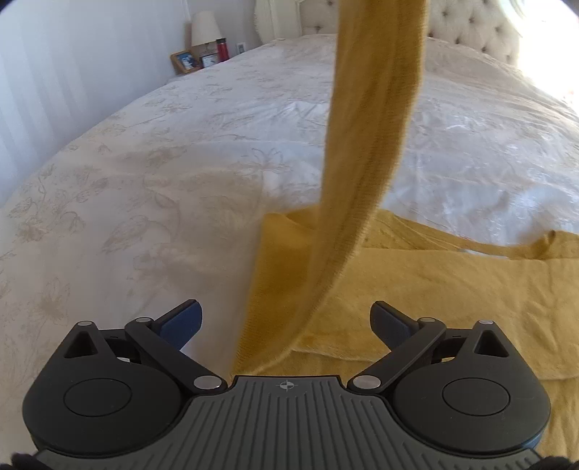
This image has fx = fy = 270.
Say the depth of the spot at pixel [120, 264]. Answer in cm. Maybe 22.1 cm.
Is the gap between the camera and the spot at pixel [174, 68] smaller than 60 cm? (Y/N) N
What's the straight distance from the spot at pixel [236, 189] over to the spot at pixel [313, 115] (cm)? Straight line: 23.0 cm.
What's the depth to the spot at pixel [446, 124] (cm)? 37.6 cm.
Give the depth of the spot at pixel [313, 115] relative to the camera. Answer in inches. Looks like 16.3 in.
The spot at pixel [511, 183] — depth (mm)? Its depth is about 253 mm.
